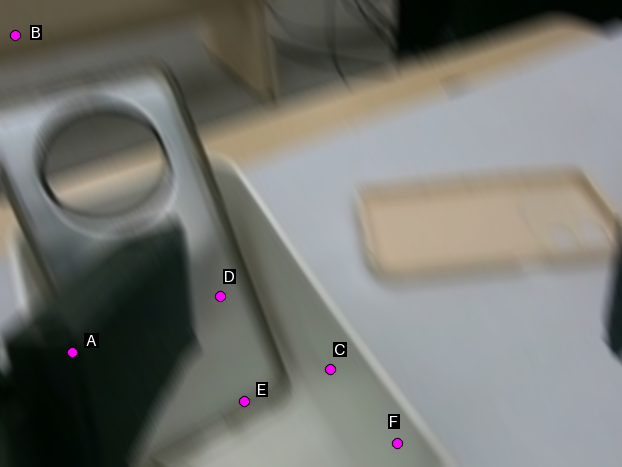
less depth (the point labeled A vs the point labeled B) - the point labeled A
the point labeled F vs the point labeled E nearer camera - the point labeled F
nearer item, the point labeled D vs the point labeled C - the point labeled C
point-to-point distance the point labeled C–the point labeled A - 15.2 centimetres
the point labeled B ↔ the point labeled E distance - 151.8 centimetres
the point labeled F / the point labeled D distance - 11.6 centimetres
